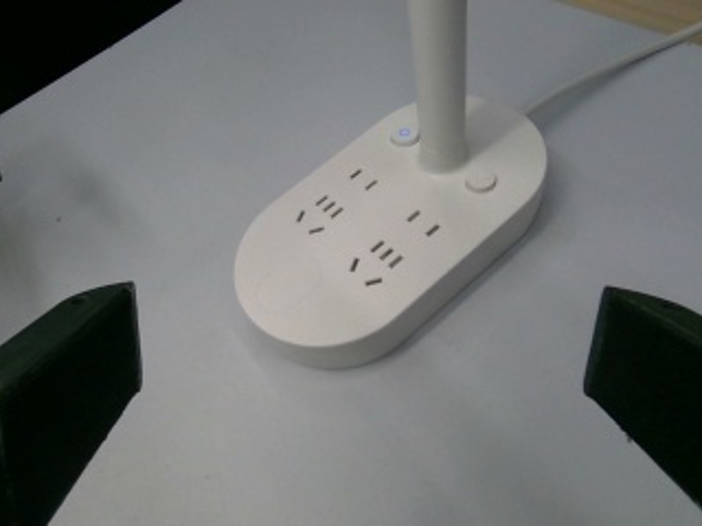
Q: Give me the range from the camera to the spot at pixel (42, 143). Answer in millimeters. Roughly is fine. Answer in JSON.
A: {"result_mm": 388}
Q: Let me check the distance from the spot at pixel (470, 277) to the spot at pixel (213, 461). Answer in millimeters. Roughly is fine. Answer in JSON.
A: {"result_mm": 152}
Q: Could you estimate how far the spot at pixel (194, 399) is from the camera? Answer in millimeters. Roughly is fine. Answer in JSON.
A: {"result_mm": 240}
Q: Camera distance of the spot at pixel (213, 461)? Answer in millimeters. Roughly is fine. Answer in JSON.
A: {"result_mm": 221}
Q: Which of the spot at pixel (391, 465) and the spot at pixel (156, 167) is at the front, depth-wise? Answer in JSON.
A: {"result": "spot at pixel (391, 465)"}
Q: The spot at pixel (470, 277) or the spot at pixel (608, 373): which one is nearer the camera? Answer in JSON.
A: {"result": "spot at pixel (608, 373)"}
